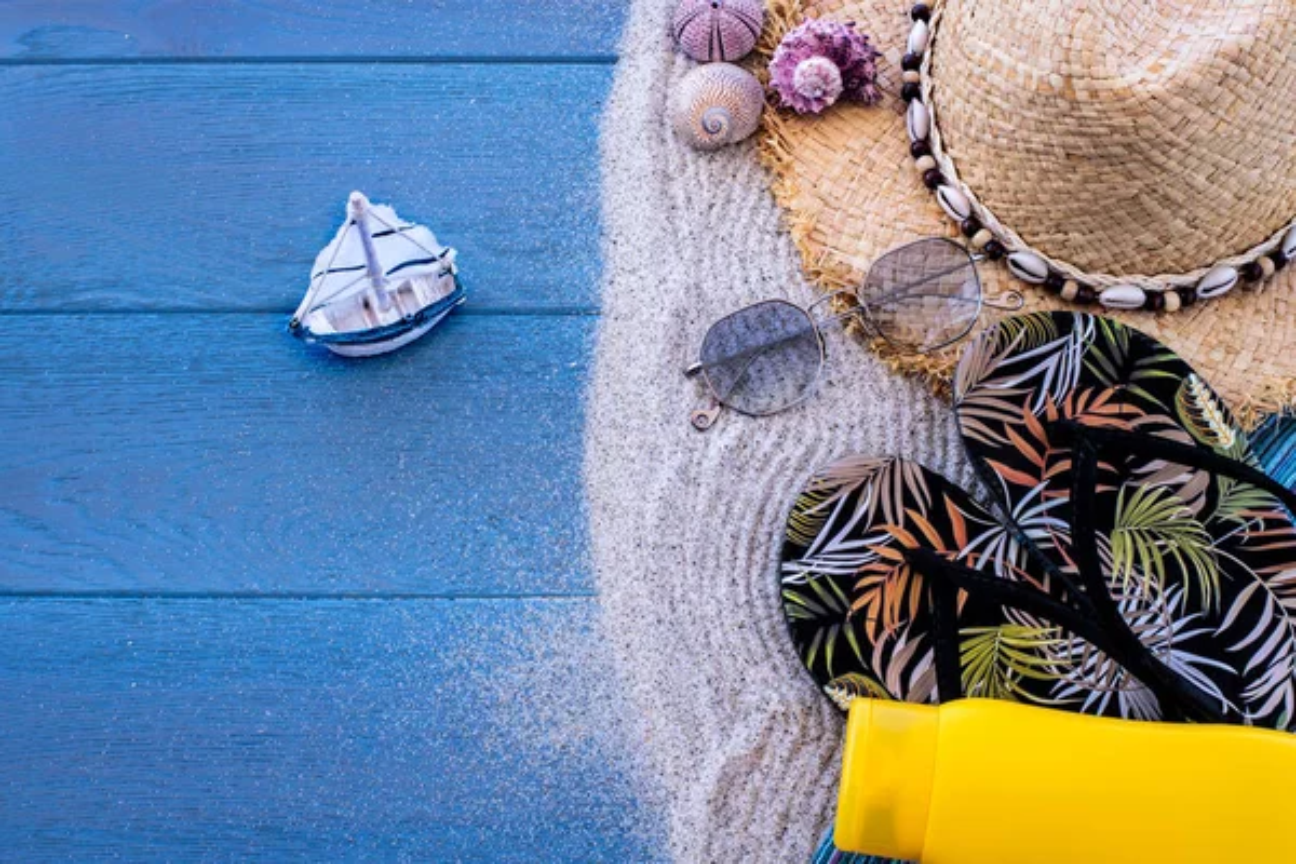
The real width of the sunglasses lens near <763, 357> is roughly 5 cm.
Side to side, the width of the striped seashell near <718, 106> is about 4 cm.
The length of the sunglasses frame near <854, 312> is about 14 cm.
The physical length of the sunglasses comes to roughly 13 cm.
